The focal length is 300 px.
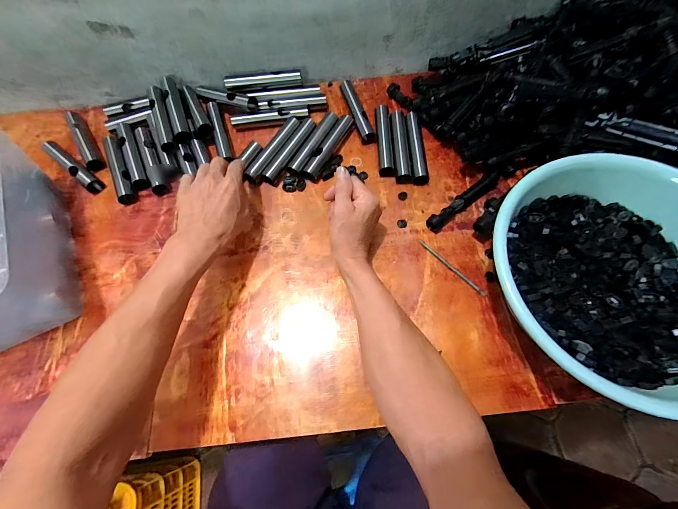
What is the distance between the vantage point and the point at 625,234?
1.363 ft

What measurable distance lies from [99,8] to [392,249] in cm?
57.1

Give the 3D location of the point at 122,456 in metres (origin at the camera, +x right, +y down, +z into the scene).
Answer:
(-0.185, 0.173, 0.259)

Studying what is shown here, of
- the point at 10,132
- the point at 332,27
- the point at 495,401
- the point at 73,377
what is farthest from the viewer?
the point at 10,132

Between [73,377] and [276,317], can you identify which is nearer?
[73,377]

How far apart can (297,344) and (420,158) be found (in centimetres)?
34.5

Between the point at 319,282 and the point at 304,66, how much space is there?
0.413 metres

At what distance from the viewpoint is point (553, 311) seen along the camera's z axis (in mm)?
376

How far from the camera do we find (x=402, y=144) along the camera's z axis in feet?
1.666

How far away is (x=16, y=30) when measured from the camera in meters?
0.465

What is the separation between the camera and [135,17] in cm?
47.2

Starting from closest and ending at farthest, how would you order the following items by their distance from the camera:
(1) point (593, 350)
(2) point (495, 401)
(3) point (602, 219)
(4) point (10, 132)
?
(1) point (593, 350), (2) point (495, 401), (3) point (602, 219), (4) point (10, 132)

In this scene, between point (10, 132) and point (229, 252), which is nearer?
point (229, 252)

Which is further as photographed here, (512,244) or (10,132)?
(10,132)

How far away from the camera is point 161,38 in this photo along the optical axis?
1.646ft

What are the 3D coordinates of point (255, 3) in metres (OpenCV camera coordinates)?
(-0.129, -0.387, 0.468)

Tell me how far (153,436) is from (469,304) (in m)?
0.440

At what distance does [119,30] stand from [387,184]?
49.4 cm

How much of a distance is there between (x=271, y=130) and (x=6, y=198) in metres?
0.370

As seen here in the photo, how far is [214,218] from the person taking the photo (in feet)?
1.248

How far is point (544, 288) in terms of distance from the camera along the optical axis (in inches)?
15.23

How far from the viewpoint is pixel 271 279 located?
0.444m

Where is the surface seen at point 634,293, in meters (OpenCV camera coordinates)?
(0.381, 0.050, 0.391)
